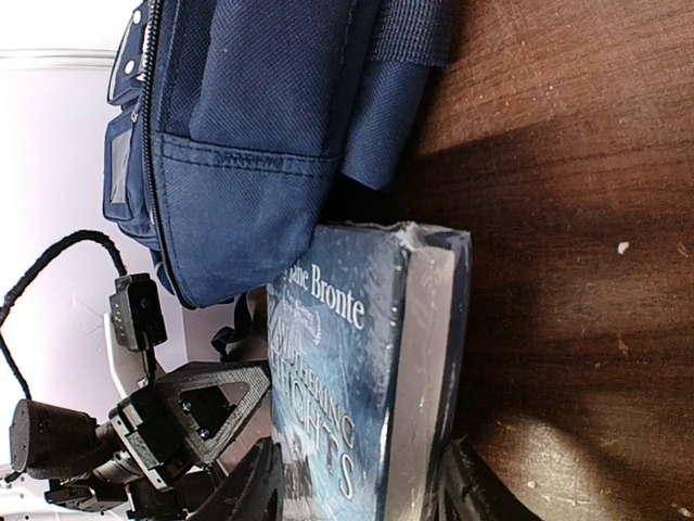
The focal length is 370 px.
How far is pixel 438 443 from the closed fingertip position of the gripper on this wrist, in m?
0.023

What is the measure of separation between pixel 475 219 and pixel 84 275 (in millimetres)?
690

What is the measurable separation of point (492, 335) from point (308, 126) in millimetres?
84

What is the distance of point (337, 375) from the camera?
0.117 m

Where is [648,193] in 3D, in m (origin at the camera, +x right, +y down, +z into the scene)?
(0.070, -0.015, 0.067)

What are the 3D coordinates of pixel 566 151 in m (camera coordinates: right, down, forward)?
(0.057, -0.029, 0.084)

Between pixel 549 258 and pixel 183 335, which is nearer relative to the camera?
pixel 549 258

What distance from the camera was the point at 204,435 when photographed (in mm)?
210

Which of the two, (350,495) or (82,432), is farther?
(82,432)

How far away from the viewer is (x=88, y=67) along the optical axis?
1.774 ft

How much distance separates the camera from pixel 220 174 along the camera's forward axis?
4.21 inches

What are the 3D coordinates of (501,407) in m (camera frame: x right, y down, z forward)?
(0.047, 0.047, 0.103)

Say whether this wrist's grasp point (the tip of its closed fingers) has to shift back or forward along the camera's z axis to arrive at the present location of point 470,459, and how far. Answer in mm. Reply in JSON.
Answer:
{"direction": "back", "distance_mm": 18}

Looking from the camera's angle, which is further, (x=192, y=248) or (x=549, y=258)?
(x=192, y=248)

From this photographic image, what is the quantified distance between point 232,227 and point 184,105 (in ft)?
0.145

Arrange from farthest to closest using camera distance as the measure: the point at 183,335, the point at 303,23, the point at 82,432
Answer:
the point at 183,335
the point at 82,432
the point at 303,23

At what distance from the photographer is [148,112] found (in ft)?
0.324

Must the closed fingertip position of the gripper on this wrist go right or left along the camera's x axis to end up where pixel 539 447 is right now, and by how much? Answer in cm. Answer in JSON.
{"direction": "right", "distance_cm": 5.5}

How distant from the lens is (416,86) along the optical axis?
0.347ft

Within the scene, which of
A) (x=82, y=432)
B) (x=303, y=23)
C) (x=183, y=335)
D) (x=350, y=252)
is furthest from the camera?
(x=183, y=335)

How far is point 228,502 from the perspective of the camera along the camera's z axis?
61 millimetres

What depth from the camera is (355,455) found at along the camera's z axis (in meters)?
0.104

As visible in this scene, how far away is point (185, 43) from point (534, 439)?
158 mm

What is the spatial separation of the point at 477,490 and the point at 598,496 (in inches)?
1.92

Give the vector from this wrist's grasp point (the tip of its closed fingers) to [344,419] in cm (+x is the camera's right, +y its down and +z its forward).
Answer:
(-0.4, -0.3, 1.9)

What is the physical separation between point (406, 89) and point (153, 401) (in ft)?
0.754

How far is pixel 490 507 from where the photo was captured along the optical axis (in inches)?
2.23
